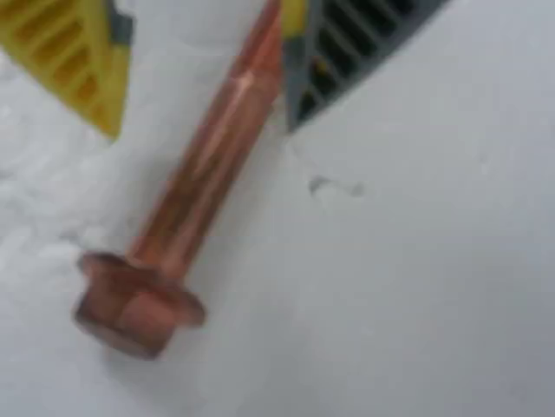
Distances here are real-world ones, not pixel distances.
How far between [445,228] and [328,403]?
0.246 feet

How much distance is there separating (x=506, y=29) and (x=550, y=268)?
7.2 centimetres

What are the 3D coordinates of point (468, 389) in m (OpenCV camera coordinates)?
(0.068, 0.063, 0.133)

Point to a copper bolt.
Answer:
(186, 209)

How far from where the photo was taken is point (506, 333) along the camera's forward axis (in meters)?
0.13

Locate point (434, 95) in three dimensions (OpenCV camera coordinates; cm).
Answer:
(5.0, -3.2, 11.8)

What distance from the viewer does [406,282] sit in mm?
131

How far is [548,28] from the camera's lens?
0.11 meters

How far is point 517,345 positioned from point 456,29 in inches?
3.92

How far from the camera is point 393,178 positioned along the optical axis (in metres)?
0.12

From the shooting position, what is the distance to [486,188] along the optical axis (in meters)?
0.12

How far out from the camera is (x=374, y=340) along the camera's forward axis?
13.6cm

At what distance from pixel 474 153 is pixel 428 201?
0.063ft

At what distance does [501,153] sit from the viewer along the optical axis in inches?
4.61

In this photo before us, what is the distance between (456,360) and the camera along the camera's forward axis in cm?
13.2
